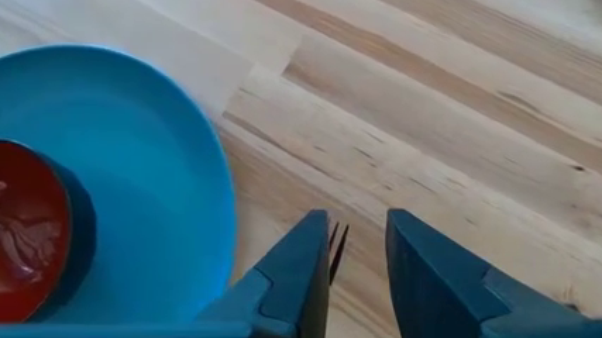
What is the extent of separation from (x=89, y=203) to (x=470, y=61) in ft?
0.936

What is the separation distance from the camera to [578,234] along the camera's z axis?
297 mm

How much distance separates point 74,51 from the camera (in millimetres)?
348

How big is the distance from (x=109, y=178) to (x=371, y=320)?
210mm

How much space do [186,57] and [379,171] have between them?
171 millimetres

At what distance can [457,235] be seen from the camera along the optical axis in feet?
1.002

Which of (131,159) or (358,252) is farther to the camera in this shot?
(131,159)

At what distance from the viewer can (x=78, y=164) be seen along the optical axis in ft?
1.130

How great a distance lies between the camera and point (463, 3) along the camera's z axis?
0.337m

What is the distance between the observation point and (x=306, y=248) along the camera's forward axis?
8.3 cm

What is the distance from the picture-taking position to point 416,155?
0.319m

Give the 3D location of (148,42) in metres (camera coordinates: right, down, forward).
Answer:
(-0.119, -0.099, 0.360)

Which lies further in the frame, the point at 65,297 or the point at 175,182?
the point at 175,182

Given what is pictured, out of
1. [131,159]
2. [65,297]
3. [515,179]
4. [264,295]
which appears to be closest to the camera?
[264,295]

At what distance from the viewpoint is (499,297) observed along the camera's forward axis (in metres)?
0.065

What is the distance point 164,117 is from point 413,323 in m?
0.291

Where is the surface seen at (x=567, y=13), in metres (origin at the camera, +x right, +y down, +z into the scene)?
(0.198, -0.115, 0.327)

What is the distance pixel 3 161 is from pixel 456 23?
0.326 meters

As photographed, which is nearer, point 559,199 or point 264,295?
point 264,295

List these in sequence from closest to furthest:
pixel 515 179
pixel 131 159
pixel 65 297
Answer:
pixel 65 297 → pixel 515 179 → pixel 131 159

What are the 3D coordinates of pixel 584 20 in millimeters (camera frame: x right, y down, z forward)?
(209, -110, 324)

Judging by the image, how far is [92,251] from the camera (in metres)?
0.310

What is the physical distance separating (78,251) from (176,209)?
68 millimetres
